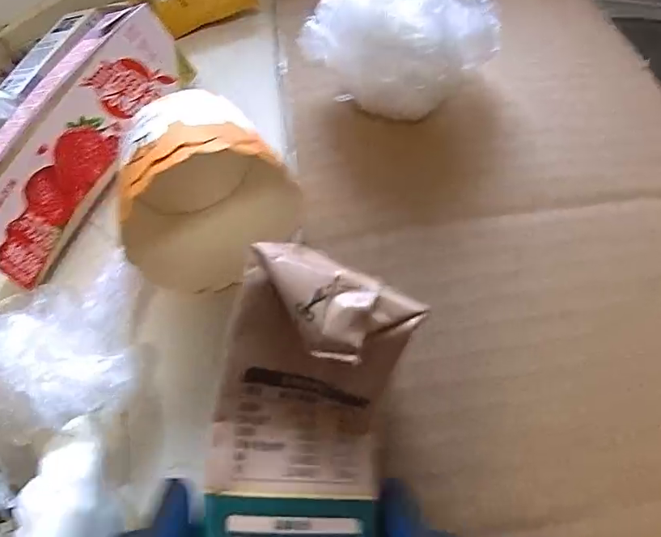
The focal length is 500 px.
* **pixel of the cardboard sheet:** x=565, y=331
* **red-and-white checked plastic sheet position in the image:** not in frame
